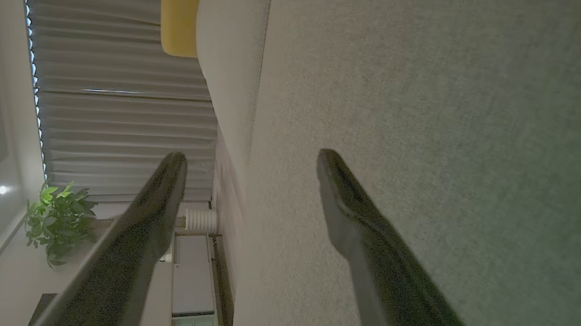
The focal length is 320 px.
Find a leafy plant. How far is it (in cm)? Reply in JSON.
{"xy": [60, 220], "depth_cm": 320.6}
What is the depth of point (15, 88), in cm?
354.1
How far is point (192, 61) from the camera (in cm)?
375.6
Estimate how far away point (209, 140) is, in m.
4.159
